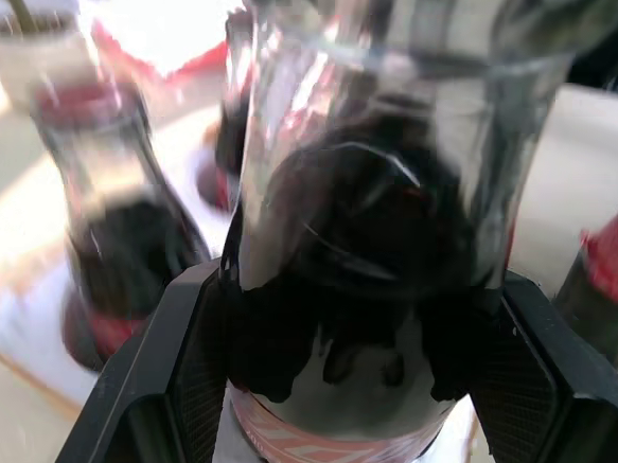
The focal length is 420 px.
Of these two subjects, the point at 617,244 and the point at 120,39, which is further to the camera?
the point at 120,39

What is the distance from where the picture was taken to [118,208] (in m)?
0.13

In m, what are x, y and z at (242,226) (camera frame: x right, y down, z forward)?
(-0.011, -0.001, 0.070)

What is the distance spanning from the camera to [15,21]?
414 mm

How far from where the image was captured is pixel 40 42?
1.367 feet

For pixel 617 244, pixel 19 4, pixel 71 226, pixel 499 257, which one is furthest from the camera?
pixel 19 4

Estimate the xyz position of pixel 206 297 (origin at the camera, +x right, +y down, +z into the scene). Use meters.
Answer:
(-0.018, 0.012, 0.073)

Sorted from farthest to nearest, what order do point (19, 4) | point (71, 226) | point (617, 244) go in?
point (19, 4), point (617, 244), point (71, 226)

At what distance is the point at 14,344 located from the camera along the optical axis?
0.469ft

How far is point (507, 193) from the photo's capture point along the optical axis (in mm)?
62

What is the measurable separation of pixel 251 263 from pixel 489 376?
0.156ft

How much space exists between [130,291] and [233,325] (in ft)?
0.26

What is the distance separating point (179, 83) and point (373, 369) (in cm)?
46.6

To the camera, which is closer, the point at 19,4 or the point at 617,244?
the point at 617,244

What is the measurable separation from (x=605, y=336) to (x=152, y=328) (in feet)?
0.82

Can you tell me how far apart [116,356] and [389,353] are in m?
0.04

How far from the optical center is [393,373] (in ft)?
0.23

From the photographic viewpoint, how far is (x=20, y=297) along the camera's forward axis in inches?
6.02

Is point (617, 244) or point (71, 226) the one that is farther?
point (617, 244)

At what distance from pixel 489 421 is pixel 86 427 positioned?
2.70 inches

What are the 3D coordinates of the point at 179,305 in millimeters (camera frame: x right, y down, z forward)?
(-22, 13, 71)

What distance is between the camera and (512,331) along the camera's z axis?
6.8 centimetres

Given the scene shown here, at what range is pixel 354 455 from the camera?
80 mm
